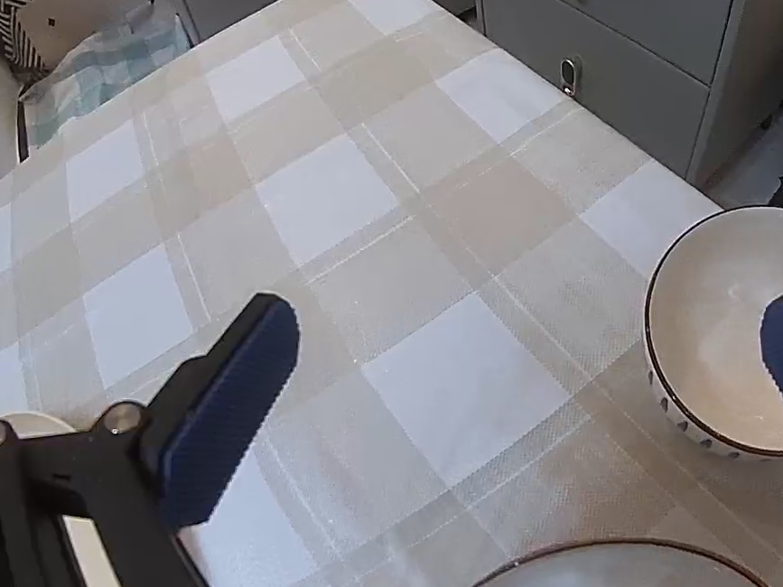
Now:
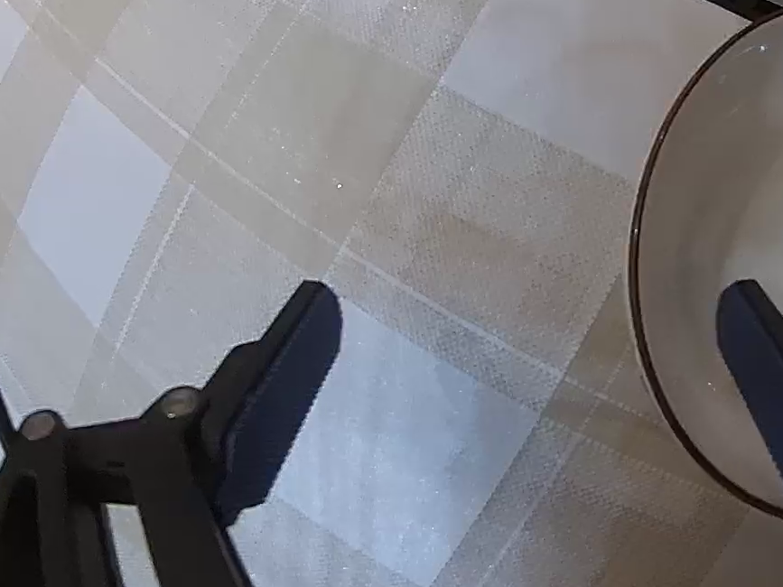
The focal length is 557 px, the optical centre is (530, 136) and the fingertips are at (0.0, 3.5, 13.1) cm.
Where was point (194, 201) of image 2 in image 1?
[410, 224]
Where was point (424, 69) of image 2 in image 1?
[575, 208]
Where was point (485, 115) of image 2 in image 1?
[604, 243]
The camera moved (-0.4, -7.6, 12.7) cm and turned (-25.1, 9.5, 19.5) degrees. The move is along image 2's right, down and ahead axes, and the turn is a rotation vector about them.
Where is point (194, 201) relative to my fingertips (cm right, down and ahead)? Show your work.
In image 1: (410, 224)
Lens distortion: noticeable, but triangulation still works here
Corrected for the turn = (410, 224) rotated by (25.1, -9.5, -19.5) degrees = (303, 33)
Parallax in y = 33 - 201 = -168 px
Pixels from centre = 33 - 136 = -103 px
Depth = (focal length × move down - pixels from centre × move ahead) / parallax = (557 × (-7.6) - (-103) × 12.7) / (-168) = (-4233.2 - (-1308.1)) / (-168) = -2925.1 / (-168) = 17.4 cm
Right of the camera ≈ -12.1 cm
Down from the camera ≈ 2.4 cm
Offset = (right, down, depth) - fingertips = (-12.1, 2.4, 17.4) - (0.0, 3.5, 13.1) = (-12.1, -1.1, 4.3) cm
Between the fingers? no
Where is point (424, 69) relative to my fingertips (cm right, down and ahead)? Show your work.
In image 1: (575, 208)
Lens distortion: small
Corrected for the turn = (575, 208) rotated by (25.1, -9.5, -19.5) degrees = (462, -42)
Parallax in y = -42 - 69 = -111 px
Pixels from centre = -42 - 136 = -178 px
Depth = (focal length × move down - pixels from centre × move ahead) / parallax = (557 × (-7.6) - (-178) × 12.7) / (-111) = (-4233.2 - (-2260.6)) / (-111) = -1972.6 / (-111) = 17.8 cm
Right of the camera = (x - centre x) × depth / focal length = (424 - 530) × 17.8 / 557 = -3.4 cm
Down from the camera = (y - centre y) × depth / focal length = (69 - 136) × 17.8 / 557 = -2.1 cm
Offset = (right, down, depth) - fingertips = (-3.4, -2.1, 17.8) - (0.0, 3.5, 13.1) = (-3.4, -5.6, 4.7) cm
Between the fingers? no
